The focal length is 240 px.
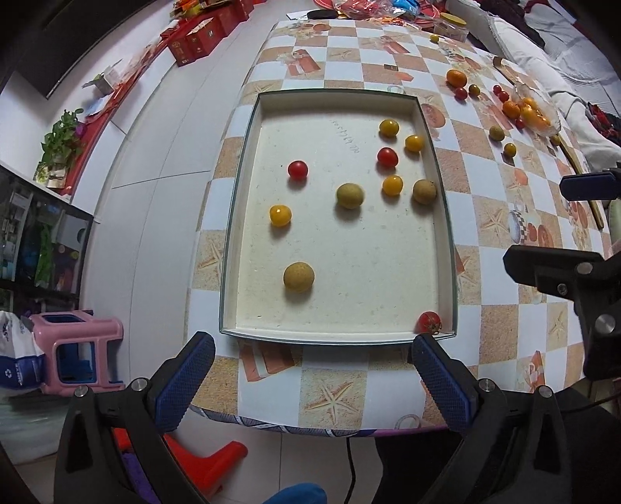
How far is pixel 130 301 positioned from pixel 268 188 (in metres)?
1.018

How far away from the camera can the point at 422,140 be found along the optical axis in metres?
0.237

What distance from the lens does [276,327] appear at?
0.225m

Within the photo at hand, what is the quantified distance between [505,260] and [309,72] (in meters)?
0.394

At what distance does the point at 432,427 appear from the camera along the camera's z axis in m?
0.188

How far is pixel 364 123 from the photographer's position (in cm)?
26.3

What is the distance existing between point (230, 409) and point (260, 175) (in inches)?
10.30

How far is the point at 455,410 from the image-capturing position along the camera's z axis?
0.062 m

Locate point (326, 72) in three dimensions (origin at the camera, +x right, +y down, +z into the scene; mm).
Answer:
(22, -317, 299)

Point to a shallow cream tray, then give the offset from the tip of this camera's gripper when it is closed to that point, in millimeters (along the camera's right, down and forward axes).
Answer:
(334, 337), offset (20, 31, 78)

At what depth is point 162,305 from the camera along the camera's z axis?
32.96 inches

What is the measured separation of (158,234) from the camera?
904 mm

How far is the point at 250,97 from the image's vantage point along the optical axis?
289 mm

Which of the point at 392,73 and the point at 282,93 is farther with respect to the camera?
the point at 392,73

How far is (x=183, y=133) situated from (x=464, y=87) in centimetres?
129.2

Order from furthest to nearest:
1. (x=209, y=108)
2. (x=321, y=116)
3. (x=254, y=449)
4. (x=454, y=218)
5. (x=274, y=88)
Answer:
1. (x=209, y=108)
2. (x=254, y=449)
3. (x=274, y=88)
4. (x=321, y=116)
5. (x=454, y=218)

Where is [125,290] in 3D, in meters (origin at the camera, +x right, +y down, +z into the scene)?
(-0.875, 0.121, 0.865)

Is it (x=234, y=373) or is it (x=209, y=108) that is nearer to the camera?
(x=234, y=373)

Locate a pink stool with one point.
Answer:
(73, 348)
